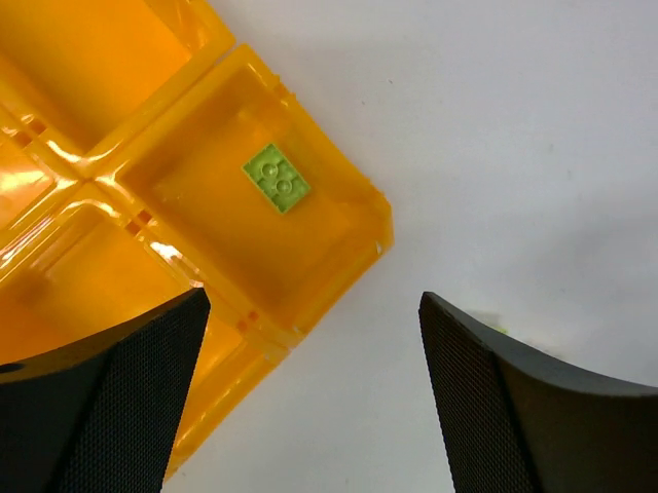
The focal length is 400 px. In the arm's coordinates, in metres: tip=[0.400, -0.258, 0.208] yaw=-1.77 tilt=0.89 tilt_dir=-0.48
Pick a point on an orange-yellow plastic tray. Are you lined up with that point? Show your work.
Orange-yellow plastic tray: at (166, 169)
Spot straight below the gripper: (247, 261)
Error right in the image ~ -0.061 m
Error up in the image ~ 0.070 m
Image right, in the arm's axes = (cos(yaw), sin(yaw)) = (cos(-1.77), sin(-1.77)) = (-0.198, -0.980)
Image up, in the arm's axes = (-sin(yaw), cos(yaw)) = (0.980, -0.198)
Move = error right * image right + error up * image up = -0.061 * (-0.198, -0.980) + 0.070 * (0.980, -0.198) = (0.081, 0.046) m
Goal = tip + move = (0.400, -0.258) + (0.081, 0.046) = (0.481, -0.212) m
Distance to move = sqrt(0.081**2 + 0.046**2) = 0.093 m
Lined up (within 0.02 m)? 0.093 >= 0.02, so no
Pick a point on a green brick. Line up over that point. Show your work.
Green brick: at (270, 172)
Spot straight below the gripper: (247, 261)
Error right in the image ~ 0.014 m
Error up in the image ~ 0.070 m
Image right, in the arm's axes = (cos(yaw), sin(yaw)) = (cos(-1.77), sin(-1.77)) = (-0.198, -0.980)
Image up, in the arm's axes = (-sin(yaw), cos(yaw)) = (0.980, -0.198)
Move = error right * image right + error up * image up = 0.014 * (-0.198, -0.980) + 0.070 * (0.980, -0.198) = (0.066, -0.028) m
Goal = tip + move = (0.400, -0.258) + (0.066, -0.028) = (0.466, -0.286) m
Distance to move = sqrt(0.066**2 + (-0.028)**2) = 0.072 m
Already lined up (within 0.02 m)? 0.072 >= 0.02, so no
